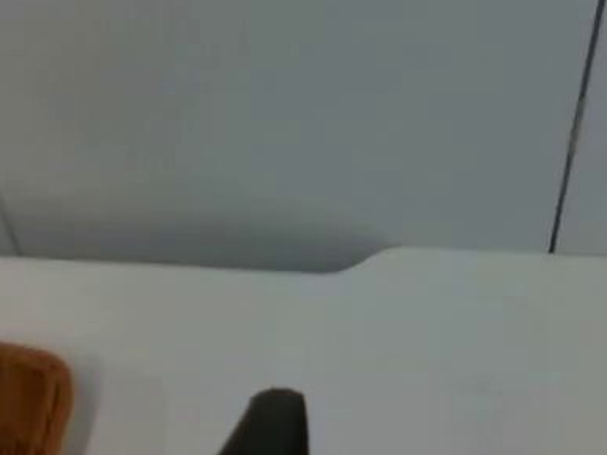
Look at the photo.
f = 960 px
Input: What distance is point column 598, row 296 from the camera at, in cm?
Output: around 67.5 centimeters
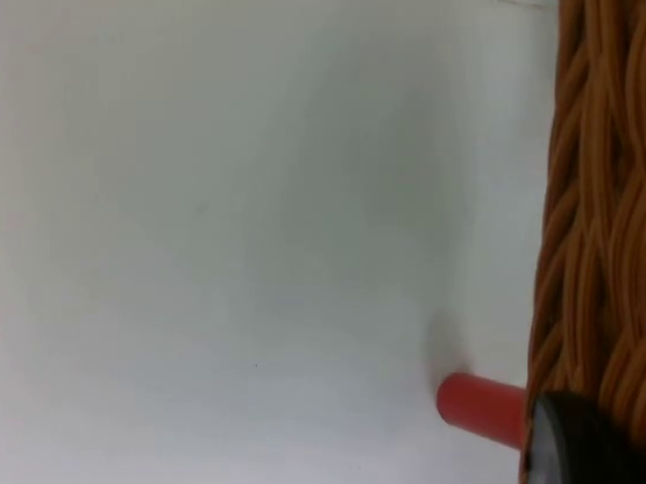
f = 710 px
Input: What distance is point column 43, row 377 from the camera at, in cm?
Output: around 29.8 centimeters
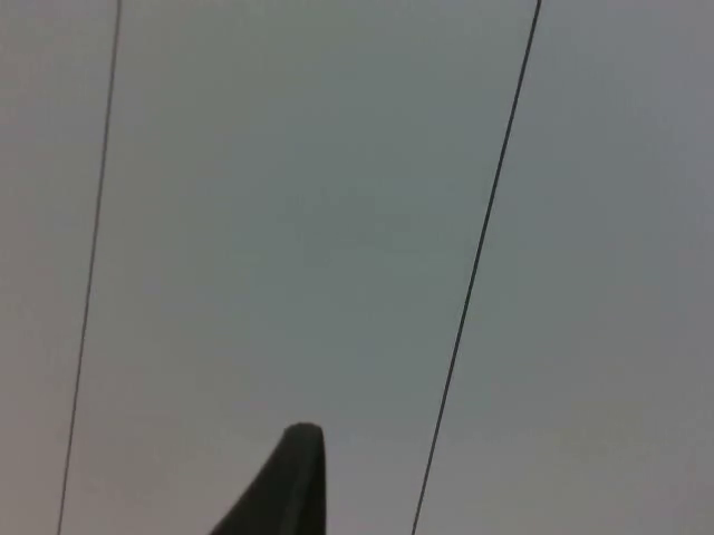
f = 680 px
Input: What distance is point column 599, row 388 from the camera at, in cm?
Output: around 67.9 centimeters
